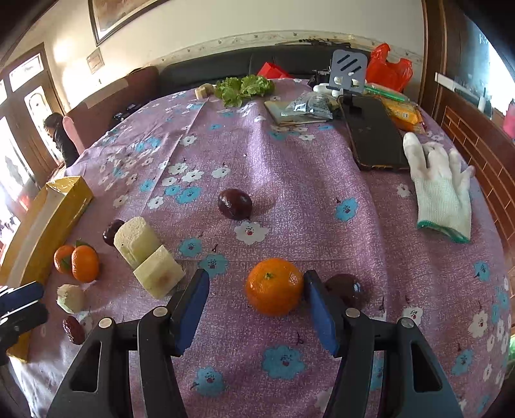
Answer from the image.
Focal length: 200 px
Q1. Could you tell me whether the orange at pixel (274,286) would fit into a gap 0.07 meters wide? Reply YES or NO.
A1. YES

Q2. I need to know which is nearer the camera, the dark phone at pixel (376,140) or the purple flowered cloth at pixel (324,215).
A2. The purple flowered cloth is closer to the camera.

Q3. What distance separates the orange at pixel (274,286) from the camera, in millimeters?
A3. It's about 103 millimeters away.

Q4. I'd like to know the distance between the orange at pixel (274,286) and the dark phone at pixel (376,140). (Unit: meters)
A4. I get 0.211 meters.

